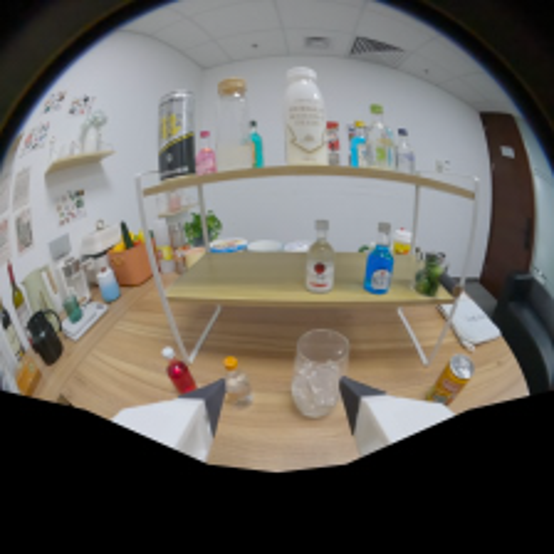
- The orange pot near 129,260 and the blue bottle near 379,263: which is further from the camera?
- It's the orange pot.
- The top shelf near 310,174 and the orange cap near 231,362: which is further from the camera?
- It's the orange cap.
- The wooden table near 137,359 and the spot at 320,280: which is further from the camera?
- It's the wooden table near 137,359.
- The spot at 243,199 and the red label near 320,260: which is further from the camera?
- It's the spot at 243,199.
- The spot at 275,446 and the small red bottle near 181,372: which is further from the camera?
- It's the small red bottle near 181,372.
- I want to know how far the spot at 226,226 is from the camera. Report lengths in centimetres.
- Its depth is about 214 cm.
